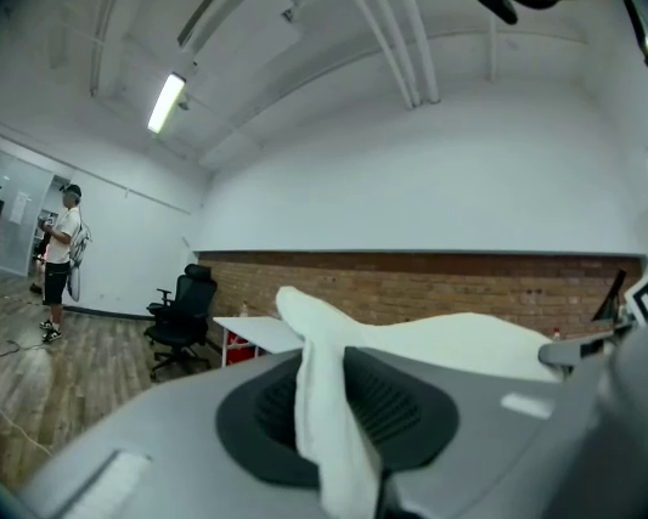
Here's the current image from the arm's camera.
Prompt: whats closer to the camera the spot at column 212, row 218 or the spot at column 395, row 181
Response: The spot at column 395, row 181 is closer.

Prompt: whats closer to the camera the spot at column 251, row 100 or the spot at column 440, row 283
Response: The spot at column 440, row 283 is closer.

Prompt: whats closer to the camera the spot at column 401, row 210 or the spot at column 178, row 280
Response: The spot at column 401, row 210 is closer.

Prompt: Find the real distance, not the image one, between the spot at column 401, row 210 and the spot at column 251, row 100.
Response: Looks like 223 centimetres.

